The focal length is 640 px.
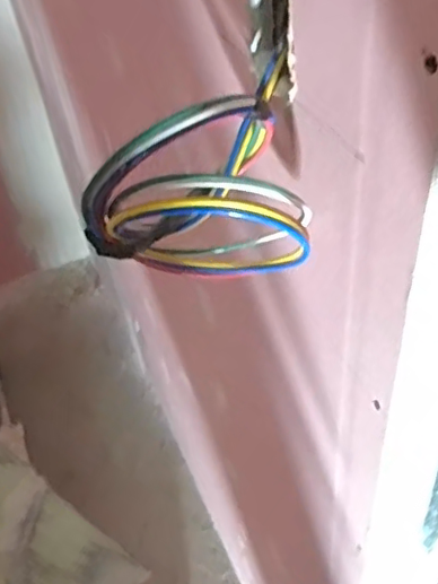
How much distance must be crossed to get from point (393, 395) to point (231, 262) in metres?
0.132

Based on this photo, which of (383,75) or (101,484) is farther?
(101,484)

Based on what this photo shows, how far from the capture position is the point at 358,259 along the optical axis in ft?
1.132

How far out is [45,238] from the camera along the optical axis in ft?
8.063

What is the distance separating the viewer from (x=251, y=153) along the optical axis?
39.3 cm

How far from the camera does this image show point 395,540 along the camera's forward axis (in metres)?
0.522

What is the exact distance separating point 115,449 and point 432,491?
157.9 centimetres

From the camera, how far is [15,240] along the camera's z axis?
2406mm

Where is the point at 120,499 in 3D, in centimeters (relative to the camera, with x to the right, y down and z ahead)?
(-28.9, 61.1, 185.2)

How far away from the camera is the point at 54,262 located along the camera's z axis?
2507 mm

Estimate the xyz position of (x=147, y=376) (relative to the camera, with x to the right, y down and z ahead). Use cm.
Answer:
(-21.8, 26.3, 196.8)

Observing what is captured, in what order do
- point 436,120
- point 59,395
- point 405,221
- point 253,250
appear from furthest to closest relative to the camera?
point 59,395 > point 253,250 > point 405,221 > point 436,120

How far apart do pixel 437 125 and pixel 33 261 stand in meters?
2.354

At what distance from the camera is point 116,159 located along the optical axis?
0.315 meters

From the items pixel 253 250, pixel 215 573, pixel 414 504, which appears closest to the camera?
pixel 253 250

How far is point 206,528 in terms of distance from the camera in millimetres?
1622

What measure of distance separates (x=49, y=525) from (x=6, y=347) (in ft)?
6.567

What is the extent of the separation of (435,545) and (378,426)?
233 millimetres

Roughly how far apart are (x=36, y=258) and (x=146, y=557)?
4.058ft

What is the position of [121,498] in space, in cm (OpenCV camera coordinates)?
(-28.5, 60.6, 185.0)

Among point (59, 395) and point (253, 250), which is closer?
point (253, 250)

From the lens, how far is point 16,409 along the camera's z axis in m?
2.146

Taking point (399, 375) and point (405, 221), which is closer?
point (405, 221)
